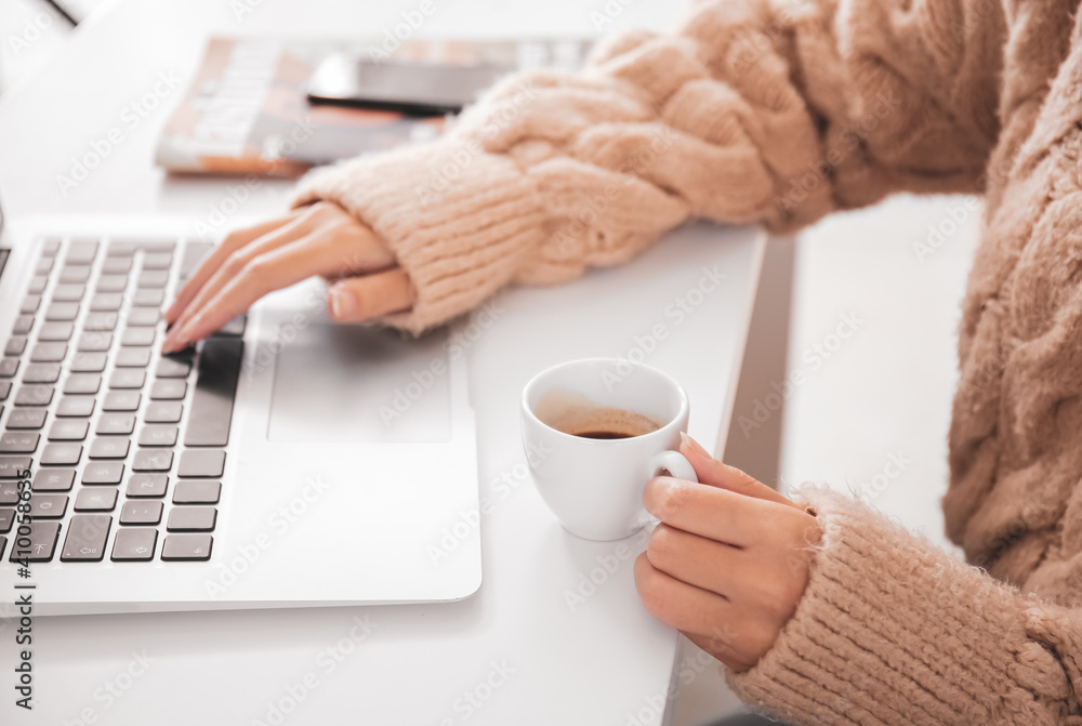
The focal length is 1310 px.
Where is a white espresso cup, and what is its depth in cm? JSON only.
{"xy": [599, 462], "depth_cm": 48.1}
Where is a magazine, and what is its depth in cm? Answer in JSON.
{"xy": [302, 132], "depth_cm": 72.9}
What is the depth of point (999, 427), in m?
0.570
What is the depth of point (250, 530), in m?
0.496
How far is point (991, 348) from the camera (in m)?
0.564
